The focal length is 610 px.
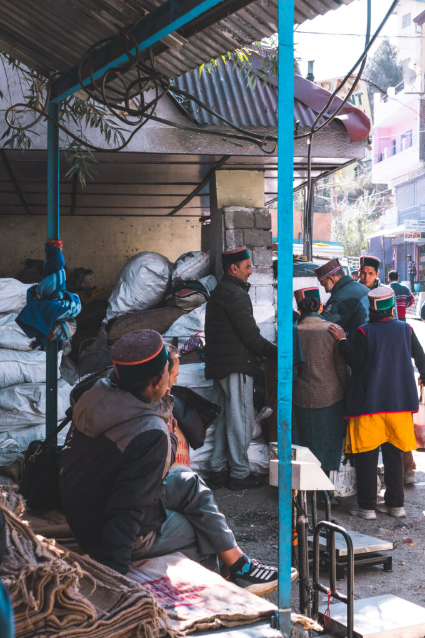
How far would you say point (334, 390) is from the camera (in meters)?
5.27

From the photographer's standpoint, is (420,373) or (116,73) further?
(420,373)

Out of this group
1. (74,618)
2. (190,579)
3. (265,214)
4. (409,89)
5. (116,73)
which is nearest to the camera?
(74,618)

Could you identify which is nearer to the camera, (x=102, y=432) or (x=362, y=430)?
(x=102, y=432)

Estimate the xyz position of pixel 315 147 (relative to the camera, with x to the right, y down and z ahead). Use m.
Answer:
(0.99, -1.65, 5.89)

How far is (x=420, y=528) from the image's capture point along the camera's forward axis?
4728 mm

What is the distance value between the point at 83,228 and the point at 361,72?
655 centimetres

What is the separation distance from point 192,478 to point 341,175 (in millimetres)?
42982

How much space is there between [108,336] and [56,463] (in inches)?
133

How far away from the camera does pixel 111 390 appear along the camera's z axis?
264 cm

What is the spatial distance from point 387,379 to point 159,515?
2866mm

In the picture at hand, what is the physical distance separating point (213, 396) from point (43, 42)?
3378 millimetres

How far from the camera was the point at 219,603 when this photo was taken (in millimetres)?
2321

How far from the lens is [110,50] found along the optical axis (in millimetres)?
3251

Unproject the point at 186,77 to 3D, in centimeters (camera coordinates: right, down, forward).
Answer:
(-26, -237, 601)

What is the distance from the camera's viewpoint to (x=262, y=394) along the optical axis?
5.86 metres

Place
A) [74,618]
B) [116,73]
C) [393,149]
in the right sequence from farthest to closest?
[393,149]
[116,73]
[74,618]

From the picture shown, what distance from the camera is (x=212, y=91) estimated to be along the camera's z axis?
6009 mm

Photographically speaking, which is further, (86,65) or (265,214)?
(265,214)

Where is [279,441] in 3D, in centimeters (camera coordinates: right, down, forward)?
(25, 45, 224)

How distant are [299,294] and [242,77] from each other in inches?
93.4

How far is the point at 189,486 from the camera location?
301 cm

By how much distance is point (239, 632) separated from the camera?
2.18 meters
